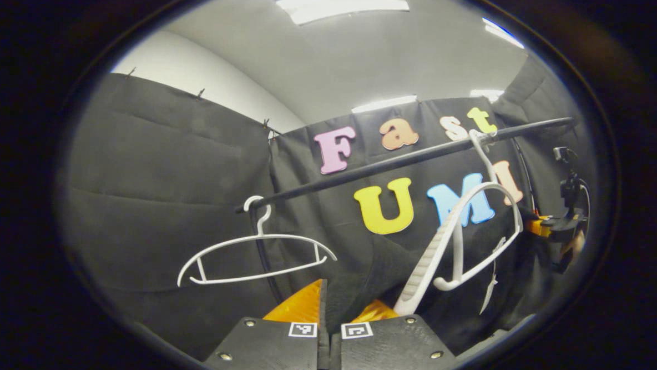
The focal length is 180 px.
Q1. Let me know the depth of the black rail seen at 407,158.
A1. 263 mm

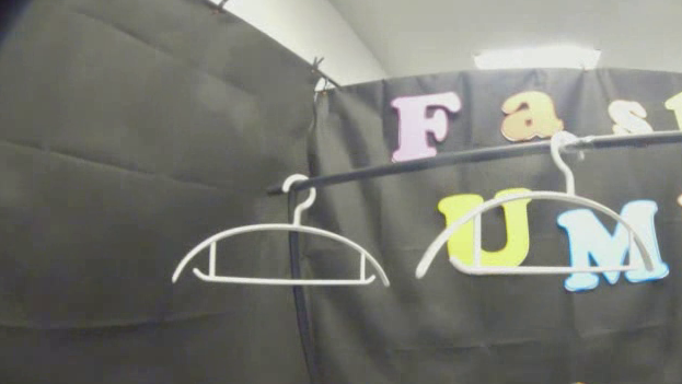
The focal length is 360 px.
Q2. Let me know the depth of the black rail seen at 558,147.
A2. 412 mm

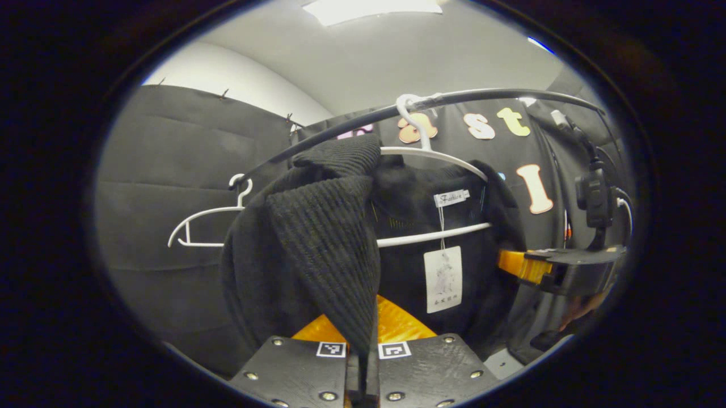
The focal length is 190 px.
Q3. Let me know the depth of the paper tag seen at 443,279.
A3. 212 mm

